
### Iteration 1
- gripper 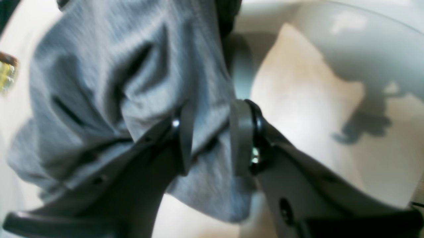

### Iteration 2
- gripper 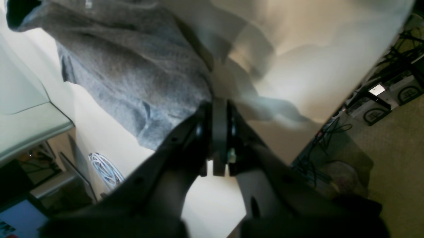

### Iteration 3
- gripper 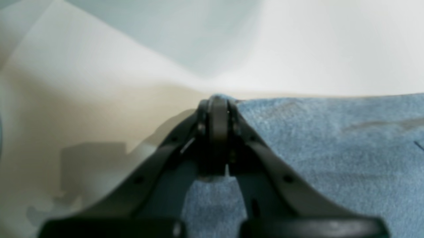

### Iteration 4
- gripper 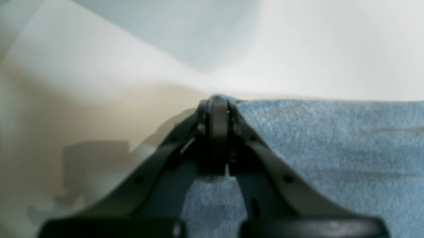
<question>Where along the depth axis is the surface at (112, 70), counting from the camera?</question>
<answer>roughly 15.4 centimetres</answer>
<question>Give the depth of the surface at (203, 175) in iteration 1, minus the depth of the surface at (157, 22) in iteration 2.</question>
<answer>3.5 centimetres</answer>
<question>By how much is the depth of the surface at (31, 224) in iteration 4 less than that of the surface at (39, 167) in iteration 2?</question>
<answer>84.3 centimetres</answer>
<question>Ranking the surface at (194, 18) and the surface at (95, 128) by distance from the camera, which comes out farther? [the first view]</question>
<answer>the surface at (95, 128)</answer>
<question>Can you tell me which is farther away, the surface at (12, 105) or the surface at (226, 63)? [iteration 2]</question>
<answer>the surface at (12, 105)</answer>
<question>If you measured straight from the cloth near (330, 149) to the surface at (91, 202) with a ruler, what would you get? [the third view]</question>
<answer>roughly 20.1 centimetres</answer>
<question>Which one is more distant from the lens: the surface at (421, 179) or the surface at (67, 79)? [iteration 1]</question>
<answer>the surface at (67, 79)</answer>
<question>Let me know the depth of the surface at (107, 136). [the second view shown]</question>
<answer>roughly 34.3 centimetres</answer>
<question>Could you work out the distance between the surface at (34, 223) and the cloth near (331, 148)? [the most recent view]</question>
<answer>roughly 25.0 centimetres</answer>
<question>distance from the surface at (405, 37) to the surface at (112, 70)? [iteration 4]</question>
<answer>roughly 28.5 centimetres</answer>
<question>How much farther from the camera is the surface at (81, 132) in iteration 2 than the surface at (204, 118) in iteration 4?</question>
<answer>34.7 centimetres</answer>
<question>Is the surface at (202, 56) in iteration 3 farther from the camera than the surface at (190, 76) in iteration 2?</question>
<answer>yes</answer>
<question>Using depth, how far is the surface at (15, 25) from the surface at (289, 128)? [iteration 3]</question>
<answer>roughly 24.6 centimetres</answer>
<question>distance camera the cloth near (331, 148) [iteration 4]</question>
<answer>roughly 14.6 centimetres</answer>
